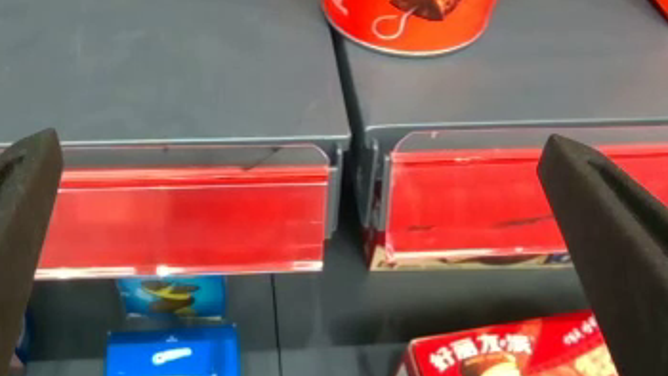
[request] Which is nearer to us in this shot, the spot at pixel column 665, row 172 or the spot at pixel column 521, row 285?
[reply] spot at pixel column 665, row 172
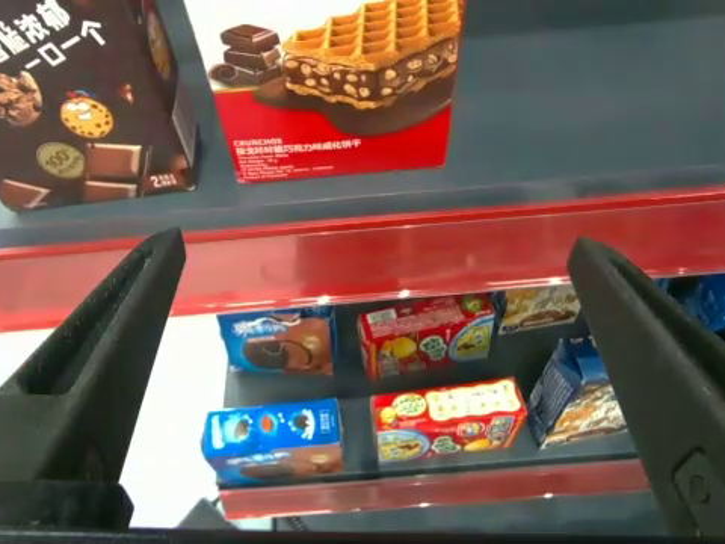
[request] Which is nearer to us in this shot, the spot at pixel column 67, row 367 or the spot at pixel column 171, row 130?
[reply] spot at pixel column 67, row 367
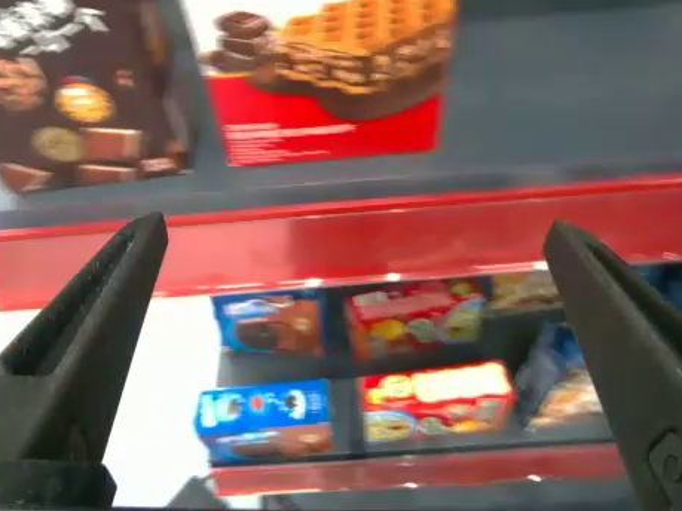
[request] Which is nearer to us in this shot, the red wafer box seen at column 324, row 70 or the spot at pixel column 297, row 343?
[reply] red wafer box seen at column 324, row 70
